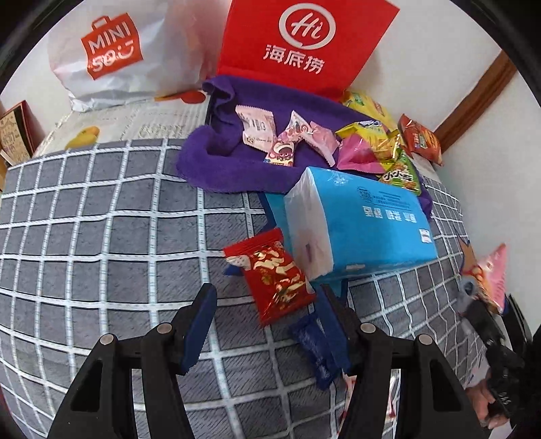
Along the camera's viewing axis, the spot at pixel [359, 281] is 18.9 cm out.
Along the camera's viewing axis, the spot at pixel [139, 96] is 22.0 cm out.
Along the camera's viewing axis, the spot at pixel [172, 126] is 21.5 cm out.
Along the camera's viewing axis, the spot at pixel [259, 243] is 15.4 cm out.
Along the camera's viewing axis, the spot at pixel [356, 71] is 24.1 cm out.
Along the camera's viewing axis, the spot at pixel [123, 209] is 15.1 cm out.
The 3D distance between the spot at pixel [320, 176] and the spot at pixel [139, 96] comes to 29.4 cm.
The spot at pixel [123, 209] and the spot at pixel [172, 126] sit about 13.0 cm from each other.
